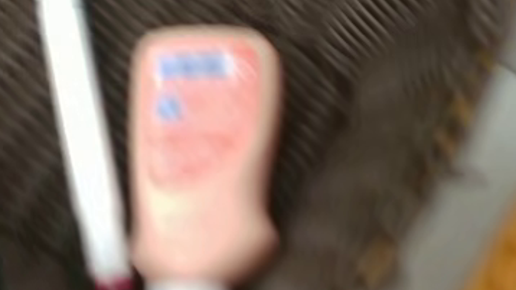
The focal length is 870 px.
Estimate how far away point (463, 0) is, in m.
0.28
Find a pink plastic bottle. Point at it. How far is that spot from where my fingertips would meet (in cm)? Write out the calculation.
Where the fingertips would meet: at (311, 287), depth ~ 12.0 cm
Pink plastic bottle: at (201, 146), depth ~ 30.4 cm
Forward = object depth - fingertip depth = 30.4 - 12.0 = 18.4 cm
Right of the fingertips ~ -3.2 cm
Down from the fingertips ~ -0.2 cm
Distance = sqrt(forward**2 + right**2 + down**2) = sqrt(18.4**2 + (-3.2)**2 + (-0.2)**2) = 18.7 cm
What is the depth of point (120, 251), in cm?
31.7
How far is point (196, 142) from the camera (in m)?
0.30
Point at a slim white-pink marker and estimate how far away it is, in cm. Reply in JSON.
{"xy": [79, 117], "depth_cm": 33.1}
